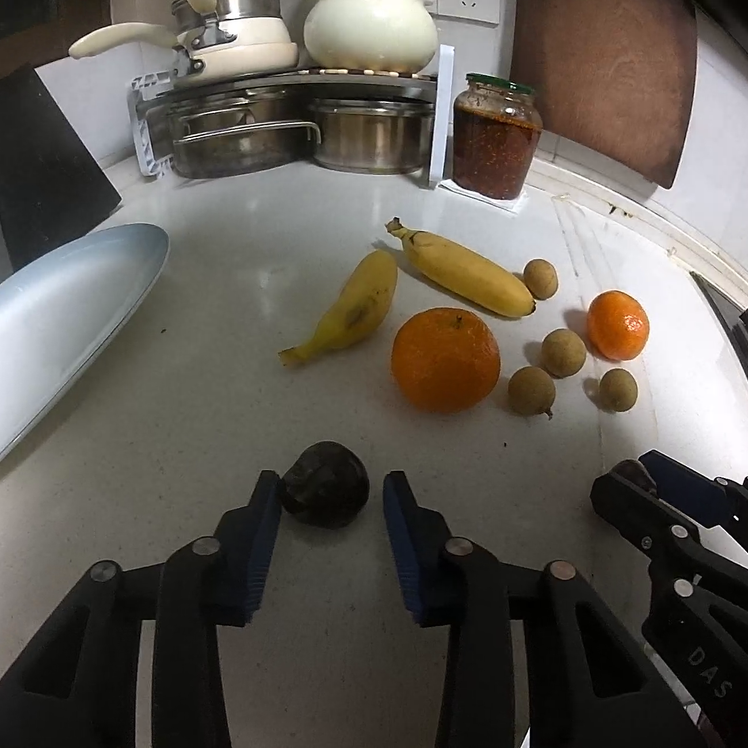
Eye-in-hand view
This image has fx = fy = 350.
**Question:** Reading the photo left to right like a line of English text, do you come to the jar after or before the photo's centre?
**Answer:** after

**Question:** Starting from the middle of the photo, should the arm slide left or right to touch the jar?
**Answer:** right

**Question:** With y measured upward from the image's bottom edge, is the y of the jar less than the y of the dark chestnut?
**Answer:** no

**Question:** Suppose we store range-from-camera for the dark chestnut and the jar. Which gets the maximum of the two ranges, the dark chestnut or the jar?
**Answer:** the jar

